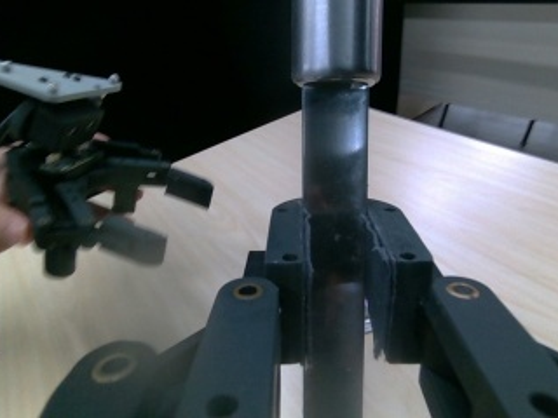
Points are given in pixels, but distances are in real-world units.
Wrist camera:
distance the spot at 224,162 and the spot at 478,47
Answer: about 129.6 cm
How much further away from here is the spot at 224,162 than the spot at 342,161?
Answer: about 50.2 cm
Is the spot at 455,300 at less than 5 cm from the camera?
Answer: no
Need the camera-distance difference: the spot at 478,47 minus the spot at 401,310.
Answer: about 132.9 cm
